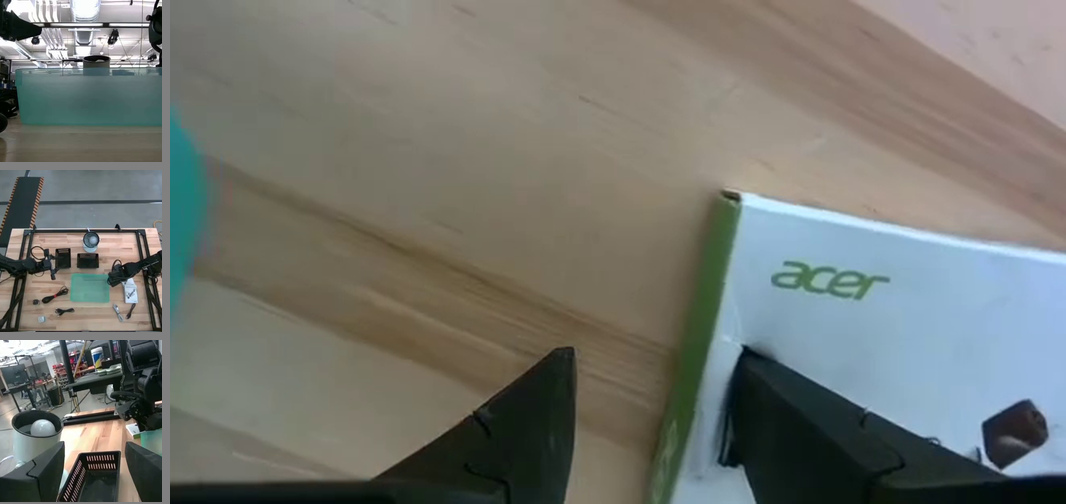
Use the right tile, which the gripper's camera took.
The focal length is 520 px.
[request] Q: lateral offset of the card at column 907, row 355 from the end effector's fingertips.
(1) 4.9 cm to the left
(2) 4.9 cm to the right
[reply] 2
